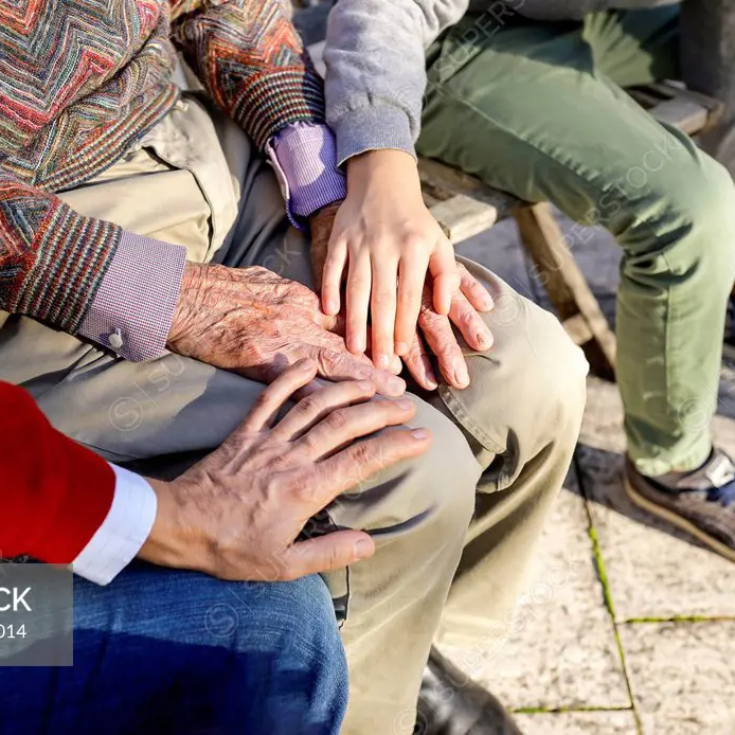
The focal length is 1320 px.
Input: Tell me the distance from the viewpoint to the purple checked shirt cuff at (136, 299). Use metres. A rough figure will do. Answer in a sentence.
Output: The purple checked shirt cuff at (136, 299) sits 0.92 metres from the camera.
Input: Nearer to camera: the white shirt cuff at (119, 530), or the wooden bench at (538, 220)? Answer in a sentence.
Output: In the depth comparison of the white shirt cuff at (119, 530) and the wooden bench at (538, 220), the closer one is the white shirt cuff.
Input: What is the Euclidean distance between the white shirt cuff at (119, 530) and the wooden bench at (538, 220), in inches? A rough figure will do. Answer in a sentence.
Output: The distance separating the white shirt cuff at (119, 530) and the wooden bench at (538, 220) is roughly 26 inches.
